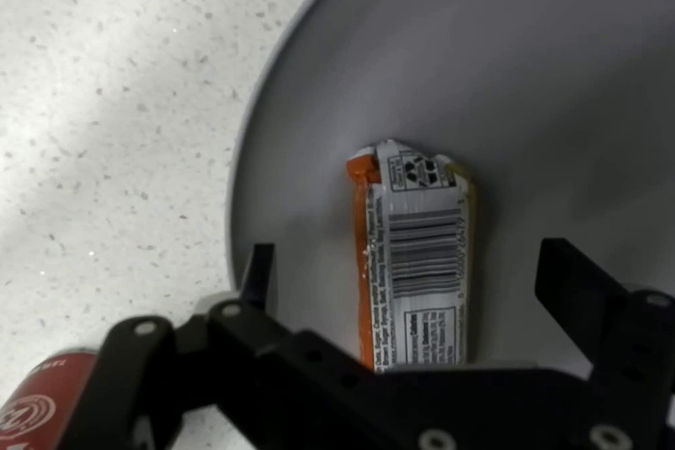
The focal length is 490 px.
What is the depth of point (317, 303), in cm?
20.3
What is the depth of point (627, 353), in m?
0.09
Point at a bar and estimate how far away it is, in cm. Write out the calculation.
Pixel: (417, 237)
Opposite edges: (357, 257), (470, 249)
Size in the image = √((470 - 357)² + (257 - 249)²) = 113 px
Physical size ≈ 4.0 cm
Depth = focal length · physical size / size in the image = 490 · 4.0 / 113 = 17.3 cm
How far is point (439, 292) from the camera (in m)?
0.18
